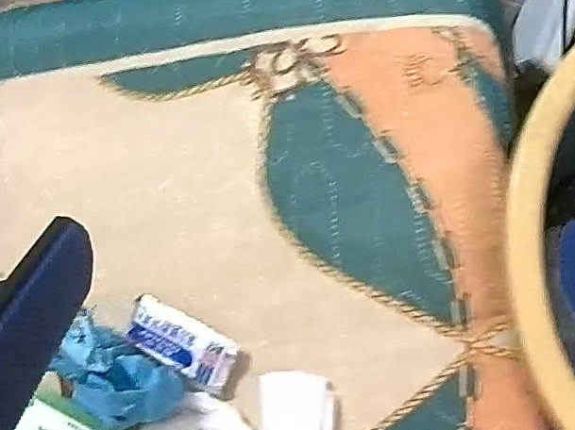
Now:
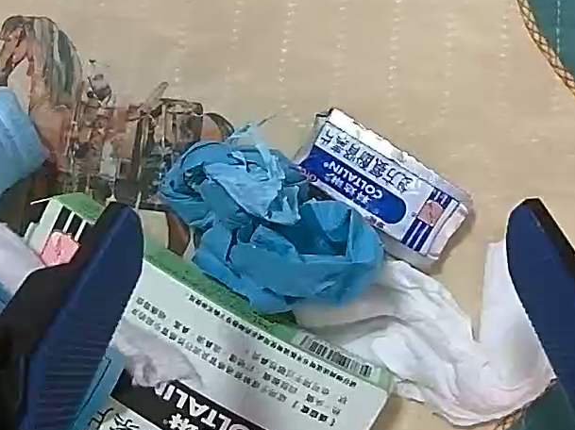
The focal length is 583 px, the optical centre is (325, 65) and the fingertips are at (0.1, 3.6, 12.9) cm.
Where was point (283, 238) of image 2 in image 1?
[105, 380]
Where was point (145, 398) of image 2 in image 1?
out of view
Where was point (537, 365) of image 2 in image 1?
out of view
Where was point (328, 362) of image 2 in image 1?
out of view
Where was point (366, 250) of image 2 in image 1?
[149, 385]
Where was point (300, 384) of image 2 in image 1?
out of view
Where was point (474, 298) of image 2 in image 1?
[256, 414]
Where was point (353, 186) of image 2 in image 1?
[160, 345]
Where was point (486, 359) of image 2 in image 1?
out of view
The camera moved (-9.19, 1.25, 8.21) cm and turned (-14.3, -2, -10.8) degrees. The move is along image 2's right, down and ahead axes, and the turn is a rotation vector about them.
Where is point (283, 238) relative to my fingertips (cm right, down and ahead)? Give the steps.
Same point in image 1: (105, 380)
Lens distortion: too large to triangulate
Estimated depth ≈ 15.1 cm
Right of the camera = (x - centre x) × depth / focal length = (283 - 325) × 15.1 / 583 = -1.1 cm
Down from the camera = (y - centre y) × depth / focal length = (238 - 65) × 15.1 / 583 = 4.5 cm
From the fingertips = (right, down, depth) - fingertips = (-1.1, 4.5, 15.1) - (0.1, 3.6, 12.9) = (-1.2, 0.9, 2.2) cm
Between the fingers? no
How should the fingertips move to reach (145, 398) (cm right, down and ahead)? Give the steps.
Same point in image 1: out of view, so can't triangulate
Estimated depth ≈ 15.7 cm
Right of the camera ≈ -5.7 cm
Down from the camera ≈ 10.6 cm
From the fingertips = (right, down, depth) - fingertips = (-5.7, 10.6, 15.7) - (0.1, 3.6, 12.9) = (-5.8, 7.0, 2.8) cm
Between the fingers? no
